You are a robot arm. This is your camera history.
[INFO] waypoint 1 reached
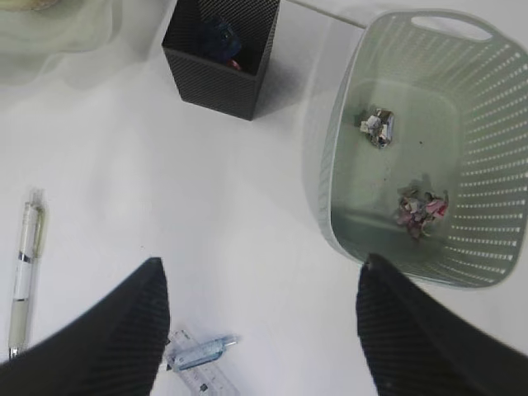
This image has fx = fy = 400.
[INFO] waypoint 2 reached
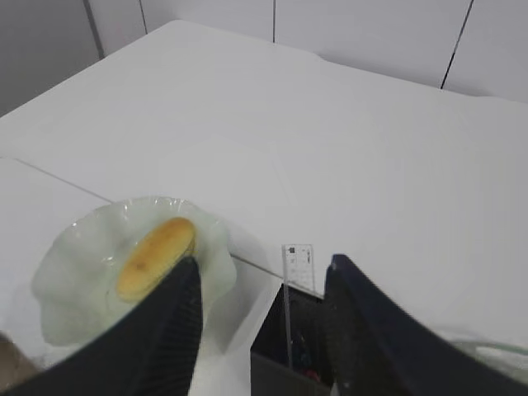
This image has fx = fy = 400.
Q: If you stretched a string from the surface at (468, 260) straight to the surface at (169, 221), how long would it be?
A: Straight-line distance, the surface at (468, 260) to the surface at (169, 221): 387 millimetres.
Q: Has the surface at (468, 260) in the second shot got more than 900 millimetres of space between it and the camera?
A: Nope
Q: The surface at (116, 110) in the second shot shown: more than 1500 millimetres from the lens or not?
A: Nope
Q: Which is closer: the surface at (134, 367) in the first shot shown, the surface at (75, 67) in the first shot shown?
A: Depth-wise, of the surface at (134, 367) in the first shot shown and the surface at (75, 67) in the first shot shown, the nearer is the surface at (134, 367) in the first shot shown.
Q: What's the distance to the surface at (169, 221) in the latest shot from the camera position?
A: The surface at (169, 221) in the latest shot has a depth from the camera of 494 millimetres.
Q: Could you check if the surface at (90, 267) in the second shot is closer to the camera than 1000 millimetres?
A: Yep
